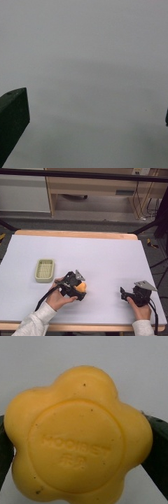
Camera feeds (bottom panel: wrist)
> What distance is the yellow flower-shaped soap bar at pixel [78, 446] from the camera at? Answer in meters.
Roughly 0.071 meters from the viewpoint.
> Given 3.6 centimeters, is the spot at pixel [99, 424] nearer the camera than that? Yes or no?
no
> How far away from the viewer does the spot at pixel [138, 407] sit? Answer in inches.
Looks like 6.1 inches.
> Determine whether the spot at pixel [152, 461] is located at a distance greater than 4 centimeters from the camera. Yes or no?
yes
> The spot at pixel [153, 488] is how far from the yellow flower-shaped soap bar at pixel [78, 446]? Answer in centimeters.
Roughly 9.3 centimeters.
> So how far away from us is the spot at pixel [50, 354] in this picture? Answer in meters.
About 0.159 meters.
